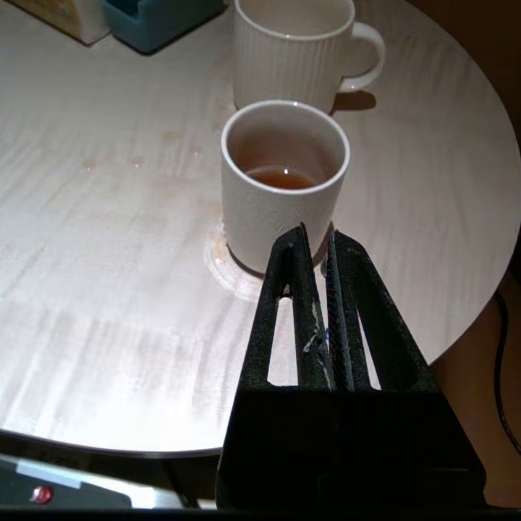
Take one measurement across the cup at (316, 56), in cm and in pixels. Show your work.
Physical size: about 12.3 cm
Opposite edges: (235, 56), (384, 56)
Size in the image = 384 - 235 = 149 px
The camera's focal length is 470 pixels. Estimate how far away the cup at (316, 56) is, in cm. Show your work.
Distance = focal length * physical size / size in the image = 470 * 12.3 / 149 = 38.8 cm
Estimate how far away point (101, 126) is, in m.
0.399
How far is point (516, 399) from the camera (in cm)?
63.2
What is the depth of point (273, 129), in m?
0.285
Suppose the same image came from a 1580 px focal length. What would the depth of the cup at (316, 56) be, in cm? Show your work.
Distance = focal length * physical size / size in the image = 1580 * 12.3 / 149 = 130.4 cm
